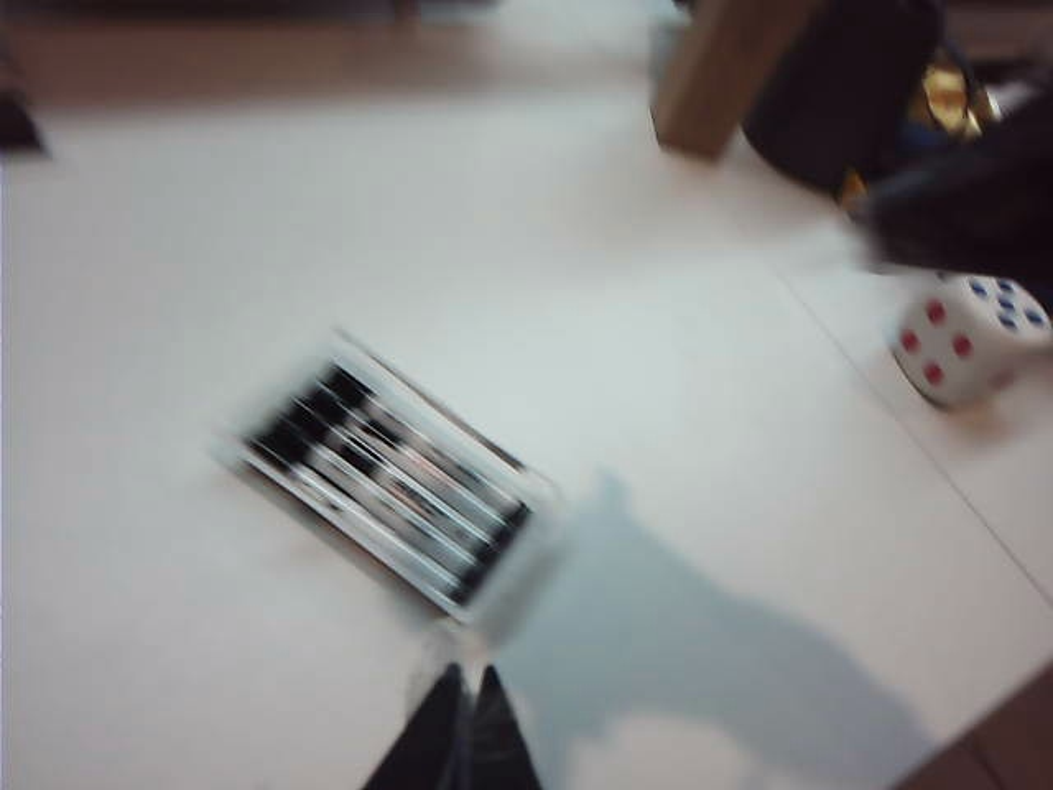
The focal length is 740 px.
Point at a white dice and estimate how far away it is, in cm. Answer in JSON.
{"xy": [969, 338], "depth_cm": 57.0}
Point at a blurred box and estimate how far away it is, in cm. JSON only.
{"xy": [530, 487], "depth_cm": 44.2}
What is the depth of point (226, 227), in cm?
49.3
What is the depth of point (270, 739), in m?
0.34
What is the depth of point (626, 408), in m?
0.51
